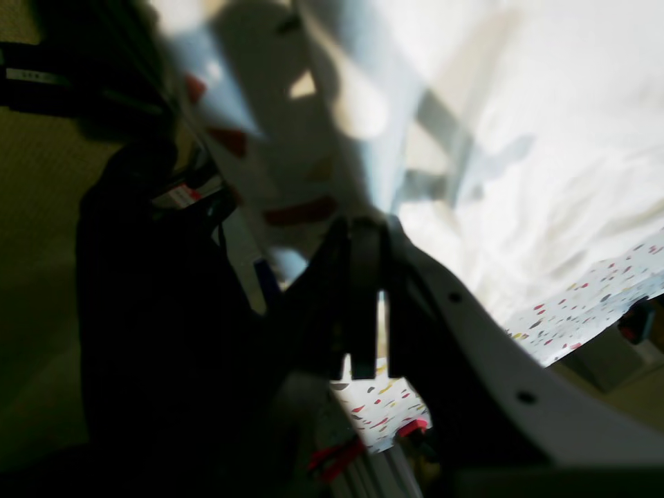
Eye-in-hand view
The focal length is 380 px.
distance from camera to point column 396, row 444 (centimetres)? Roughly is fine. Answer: 48 centimetres, roughly.
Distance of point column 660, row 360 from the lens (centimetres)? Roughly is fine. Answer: Looks like 145 centimetres.
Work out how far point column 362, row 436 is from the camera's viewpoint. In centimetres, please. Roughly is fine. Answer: The camera is 37 centimetres from point column 362, row 436.
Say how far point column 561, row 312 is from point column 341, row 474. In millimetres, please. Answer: Just about 346 millimetres.
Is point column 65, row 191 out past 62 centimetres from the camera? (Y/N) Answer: Y
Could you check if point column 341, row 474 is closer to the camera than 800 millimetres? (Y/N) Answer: Y
